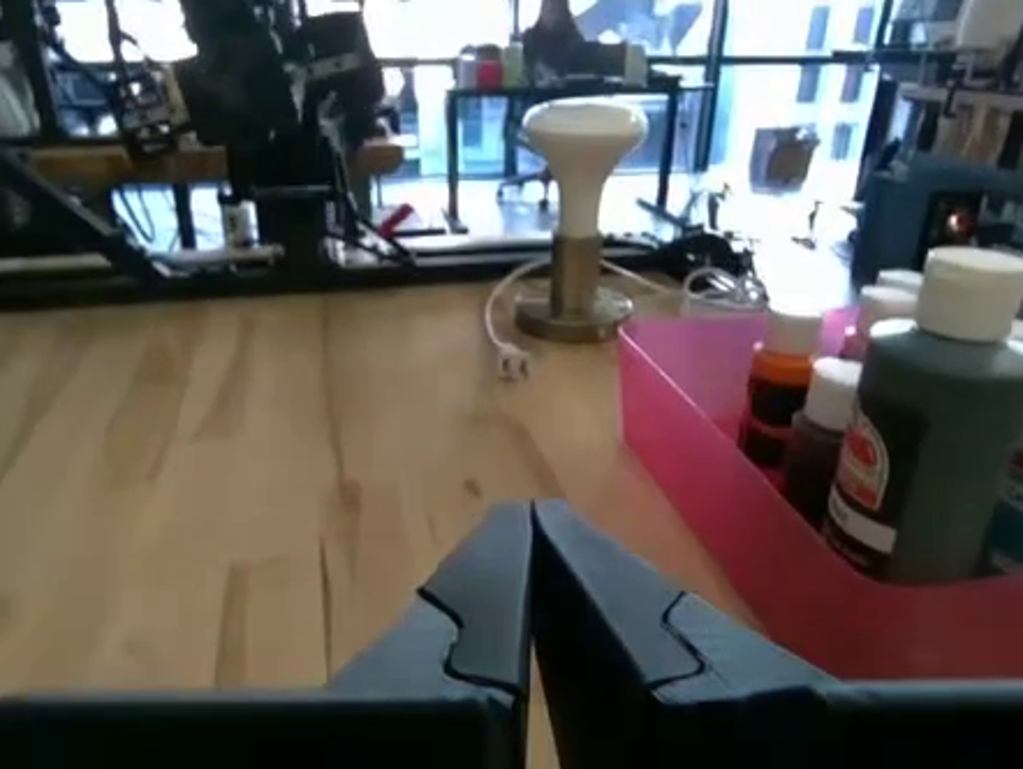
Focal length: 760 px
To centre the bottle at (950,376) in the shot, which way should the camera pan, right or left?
right

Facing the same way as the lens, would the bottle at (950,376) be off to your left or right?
right

